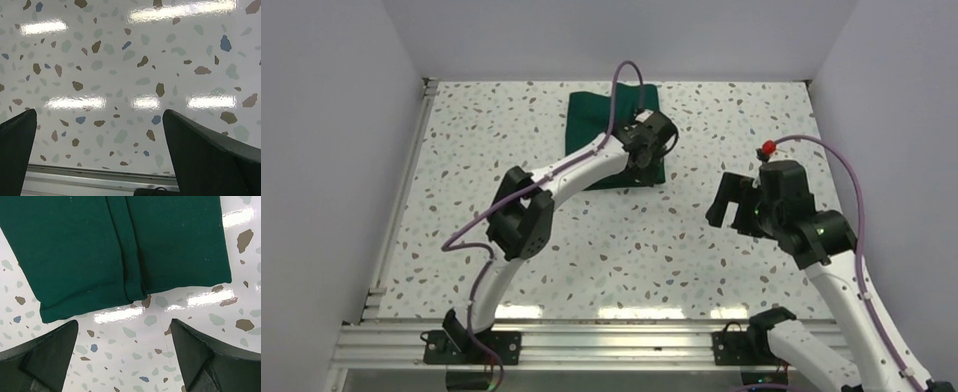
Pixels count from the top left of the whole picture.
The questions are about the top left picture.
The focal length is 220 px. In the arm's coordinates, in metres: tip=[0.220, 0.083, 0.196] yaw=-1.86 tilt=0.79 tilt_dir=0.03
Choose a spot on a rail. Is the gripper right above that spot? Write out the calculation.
Rail: at (80, 186)
Going straight down, the gripper lands at: (139, 84)
Error right in the picture ≈ -0.097 m
Error up in the picture ≈ -0.185 m
Picture right, in the arm's axes = (cos(yaw), sin(yaw)) = (cos(-1.86), sin(-1.86)) = (-0.285, -0.958)
Picture up, in the arm's axes = (-sin(yaw), cos(yaw)) = (0.958, -0.285)
Move = error right × picture right + error up × picture up = -0.097 × (-0.285, -0.958) + (-0.185) × (0.958, -0.285) = (-0.150, 0.146) m
Target = tip + move = (0.220, 0.083) + (-0.150, 0.146) = (0.070, 0.229) m
Length of the move = √((-0.150)² + 0.146²) = 0.209 m
Lined up (within 0.02 m)? 0.209 ≥ 0.02, so no
